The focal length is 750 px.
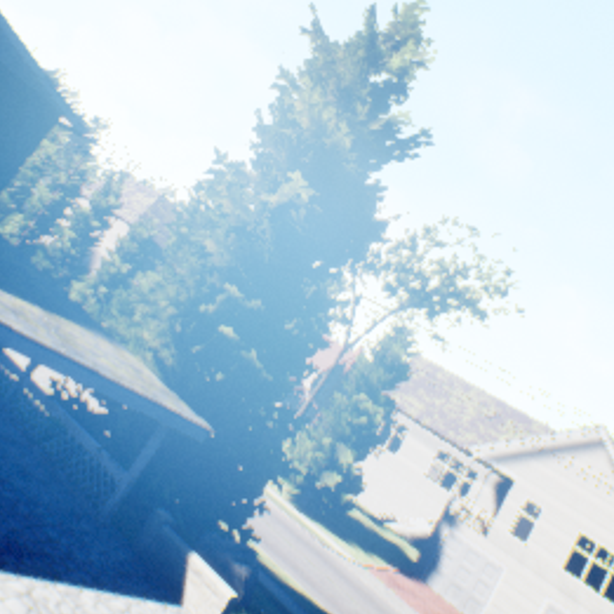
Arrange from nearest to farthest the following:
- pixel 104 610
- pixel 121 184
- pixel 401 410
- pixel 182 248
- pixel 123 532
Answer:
pixel 104 610 < pixel 123 532 < pixel 182 248 < pixel 401 410 < pixel 121 184

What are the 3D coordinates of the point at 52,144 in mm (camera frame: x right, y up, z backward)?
(-22117, 14298, -63269)

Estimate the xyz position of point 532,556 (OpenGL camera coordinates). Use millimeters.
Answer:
(10857, -11469, -40055)

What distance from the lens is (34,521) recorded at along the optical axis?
15.4 m

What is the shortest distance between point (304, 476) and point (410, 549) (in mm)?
8393

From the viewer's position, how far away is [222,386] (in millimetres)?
20868

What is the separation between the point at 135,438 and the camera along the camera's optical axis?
18892 millimetres

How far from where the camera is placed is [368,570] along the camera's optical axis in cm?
3738

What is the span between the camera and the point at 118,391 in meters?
15.7

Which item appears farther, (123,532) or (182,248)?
(182,248)

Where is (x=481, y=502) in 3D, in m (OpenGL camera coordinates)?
(9.97, -10.63, -47.04)

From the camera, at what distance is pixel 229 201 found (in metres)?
18.6

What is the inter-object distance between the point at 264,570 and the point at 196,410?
6.17m

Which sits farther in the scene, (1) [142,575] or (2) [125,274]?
(2) [125,274]

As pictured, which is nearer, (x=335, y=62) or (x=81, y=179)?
(x=335, y=62)

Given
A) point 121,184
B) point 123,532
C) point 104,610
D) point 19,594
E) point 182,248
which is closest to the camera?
point 19,594

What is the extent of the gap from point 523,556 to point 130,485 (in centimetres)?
2758

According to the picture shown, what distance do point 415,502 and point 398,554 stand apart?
570cm

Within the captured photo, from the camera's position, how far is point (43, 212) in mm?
56755

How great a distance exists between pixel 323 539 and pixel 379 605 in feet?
18.2

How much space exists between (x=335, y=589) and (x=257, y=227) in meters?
15.2

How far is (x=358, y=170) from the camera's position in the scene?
60.1 feet

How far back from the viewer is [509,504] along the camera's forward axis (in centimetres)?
4136
